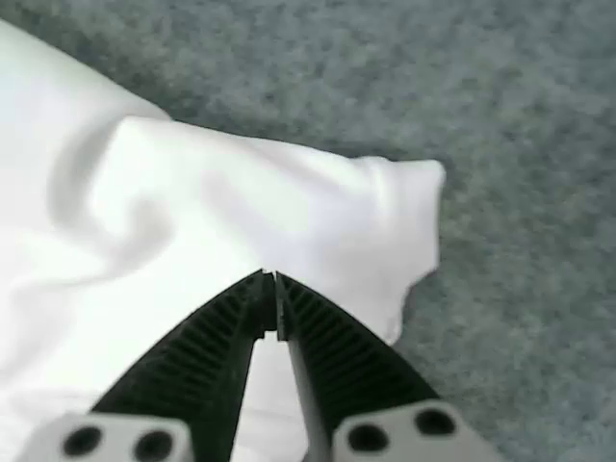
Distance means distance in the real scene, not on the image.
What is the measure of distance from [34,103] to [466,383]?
0.645 feet

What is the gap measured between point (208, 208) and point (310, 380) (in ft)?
0.27

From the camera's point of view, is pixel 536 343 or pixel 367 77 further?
pixel 536 343

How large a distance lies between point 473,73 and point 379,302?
0.283 feet

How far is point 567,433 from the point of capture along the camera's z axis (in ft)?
0.66

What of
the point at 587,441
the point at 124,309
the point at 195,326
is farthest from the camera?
the point at 587,441

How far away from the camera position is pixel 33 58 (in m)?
0.14

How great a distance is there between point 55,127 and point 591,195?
0.18 m

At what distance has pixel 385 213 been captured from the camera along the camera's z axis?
0.15 meters

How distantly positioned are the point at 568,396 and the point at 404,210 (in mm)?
120

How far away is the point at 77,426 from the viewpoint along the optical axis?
74mm

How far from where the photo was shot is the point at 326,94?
0.465 ft

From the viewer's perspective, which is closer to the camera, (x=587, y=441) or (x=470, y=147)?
(x=470, y=147)

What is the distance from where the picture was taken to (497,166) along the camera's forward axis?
15.0 centimetres

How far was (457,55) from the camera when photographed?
136 mm

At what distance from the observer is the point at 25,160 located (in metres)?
0.15

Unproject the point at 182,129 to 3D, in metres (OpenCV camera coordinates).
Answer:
(-0.039, -0.031, 0.144)

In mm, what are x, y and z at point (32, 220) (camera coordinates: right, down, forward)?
(-96, -1, 157)

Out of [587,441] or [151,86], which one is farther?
[587,441]

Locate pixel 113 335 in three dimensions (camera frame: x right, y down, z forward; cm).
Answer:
(-7.4, 4.4, 17.3)

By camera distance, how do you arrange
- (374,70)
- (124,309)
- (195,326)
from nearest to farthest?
1. (195,326)
2. (374,70)
3. (124,309)

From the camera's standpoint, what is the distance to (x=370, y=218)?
0.15m
